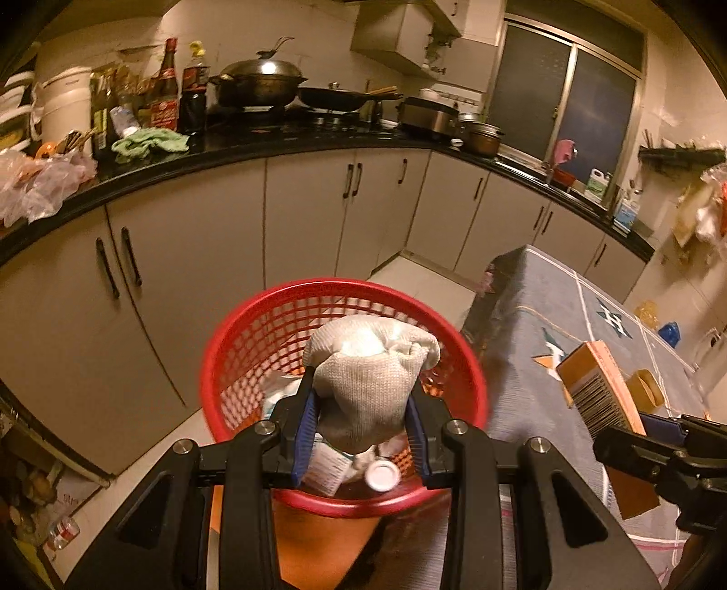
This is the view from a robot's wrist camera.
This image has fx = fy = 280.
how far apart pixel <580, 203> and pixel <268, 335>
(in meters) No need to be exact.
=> 1.72 meters
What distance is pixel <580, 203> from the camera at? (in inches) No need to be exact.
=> 45 inches
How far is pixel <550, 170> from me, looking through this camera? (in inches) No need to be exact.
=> 52 inches
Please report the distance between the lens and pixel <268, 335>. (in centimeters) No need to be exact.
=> 25 centimeters
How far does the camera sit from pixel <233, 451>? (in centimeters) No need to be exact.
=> 6 centimeters
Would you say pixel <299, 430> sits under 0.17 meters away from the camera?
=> yes
